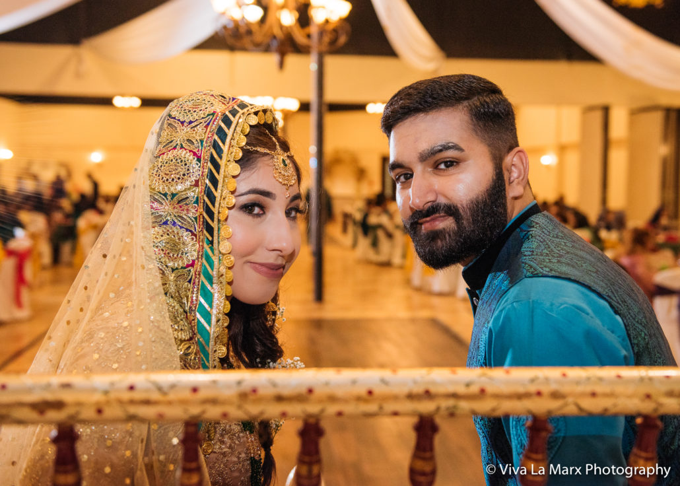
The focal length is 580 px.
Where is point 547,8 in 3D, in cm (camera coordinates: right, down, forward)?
(163, -184, 451)

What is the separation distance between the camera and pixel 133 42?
21.2ft

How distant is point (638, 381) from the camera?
0.75 meters

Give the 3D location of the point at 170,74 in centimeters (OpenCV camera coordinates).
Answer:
(-289, -286, 978)

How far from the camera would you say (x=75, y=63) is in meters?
9.02

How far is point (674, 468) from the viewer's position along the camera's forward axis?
43.8 inches

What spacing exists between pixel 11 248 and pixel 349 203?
13.2 m

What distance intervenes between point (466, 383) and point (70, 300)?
0.91 m

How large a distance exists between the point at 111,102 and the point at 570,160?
10.9 meters

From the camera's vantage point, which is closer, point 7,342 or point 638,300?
point 638,300

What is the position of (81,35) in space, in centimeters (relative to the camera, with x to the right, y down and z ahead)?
(-388, -310, 864)

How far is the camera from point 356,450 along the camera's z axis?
3150 mm

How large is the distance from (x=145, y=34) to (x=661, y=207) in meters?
7.03

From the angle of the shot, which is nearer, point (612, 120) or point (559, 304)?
point (559, 304)

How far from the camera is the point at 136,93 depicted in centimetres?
974

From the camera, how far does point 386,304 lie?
7301 millimetres

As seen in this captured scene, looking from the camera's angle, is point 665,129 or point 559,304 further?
point 665,129

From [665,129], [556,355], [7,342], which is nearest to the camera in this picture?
[556,355]

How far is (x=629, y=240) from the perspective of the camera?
4.41 metres

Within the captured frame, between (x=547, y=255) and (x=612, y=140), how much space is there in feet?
45.5

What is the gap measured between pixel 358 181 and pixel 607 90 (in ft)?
30.1

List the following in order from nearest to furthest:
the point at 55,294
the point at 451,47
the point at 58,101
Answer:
1. the point at 55,294
2. the point at 451,47
3. the point at 58,101

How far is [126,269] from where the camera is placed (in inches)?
48.2
